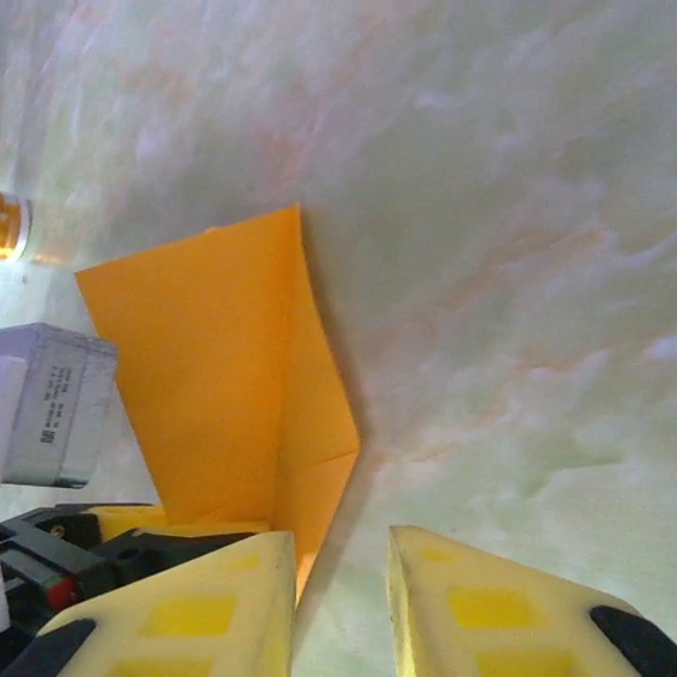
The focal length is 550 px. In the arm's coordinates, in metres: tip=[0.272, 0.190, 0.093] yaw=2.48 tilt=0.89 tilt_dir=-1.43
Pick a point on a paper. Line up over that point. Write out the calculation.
Paper: at (230, 381)
Where the gripper would land: (536, 495)
Error right in the picture ≈ -0.104 m
Error up in the picture ≈ 0.037 m
Picture right, in the arm's axes = (cos(yaw), sin(yaw)) = (cos(2.48), sin(2.48)) = (-0.789, 0.614)
Picture up, in the arm's axes = (-sin(yaw), cos(yaw)) = (-0.614, -0.789)
Move = error right * picture right + error up * picture up = -0.104 * (-0.789, 0.614) + 0.037 * (-0.614, -0.789) = (0.059, -0.093) m
Goal = tip + move = (0.272, 0.190) + (0.059, -0.093) = (0.331, 0.097) m
Distance to move = sqrt(0.059^2 + (-0.093)^2) = 0.110 m
Lined up already (within 0.02 m)? 0.110 >= 0.02, so no
